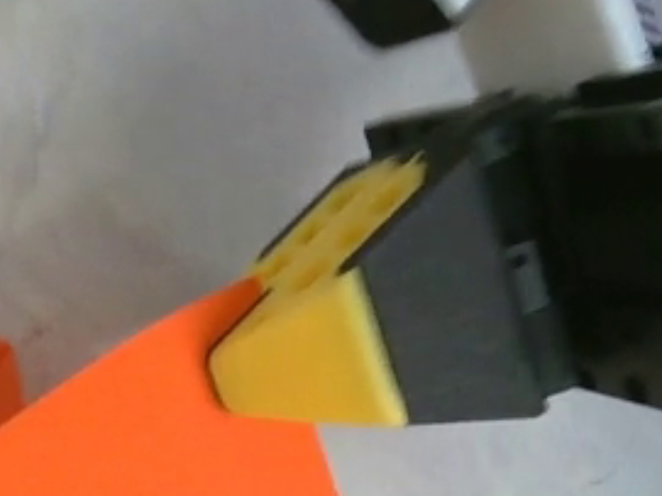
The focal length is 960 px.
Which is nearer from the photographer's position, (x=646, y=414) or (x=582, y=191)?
(x=582, y=191)

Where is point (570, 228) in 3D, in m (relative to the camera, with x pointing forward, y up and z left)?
(0.216, 0.003, -0.049)

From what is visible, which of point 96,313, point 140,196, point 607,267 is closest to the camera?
point 607,267

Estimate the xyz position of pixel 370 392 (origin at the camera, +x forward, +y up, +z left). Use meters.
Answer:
(0.191, -0.029, -0.007)

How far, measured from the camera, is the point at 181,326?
0.197 m

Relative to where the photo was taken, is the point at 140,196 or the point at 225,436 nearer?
the point at 225,436

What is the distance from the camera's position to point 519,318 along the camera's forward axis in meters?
0.210

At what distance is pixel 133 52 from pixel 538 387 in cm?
14.9

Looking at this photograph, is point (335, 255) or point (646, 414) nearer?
point (335, 255)

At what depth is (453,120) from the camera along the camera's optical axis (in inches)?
9.19

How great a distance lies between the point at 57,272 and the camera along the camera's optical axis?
23.9cm

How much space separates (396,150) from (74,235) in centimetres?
8.4

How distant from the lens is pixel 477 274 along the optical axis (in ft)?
0.669

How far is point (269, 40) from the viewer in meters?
0.334

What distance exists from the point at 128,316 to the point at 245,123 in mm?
87

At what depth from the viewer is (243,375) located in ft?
0.648

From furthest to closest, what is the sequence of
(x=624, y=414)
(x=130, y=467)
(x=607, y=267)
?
(x=624, y=414) > (x=607, y=267) > (x=130, y=467)

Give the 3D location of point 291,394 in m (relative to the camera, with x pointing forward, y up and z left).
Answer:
(0.196, -0.030, 0.008)

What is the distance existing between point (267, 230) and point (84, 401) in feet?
0.445

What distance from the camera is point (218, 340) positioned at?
0.665 feet

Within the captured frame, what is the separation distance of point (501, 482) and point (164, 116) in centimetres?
19.6

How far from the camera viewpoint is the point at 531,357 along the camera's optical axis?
212 mm
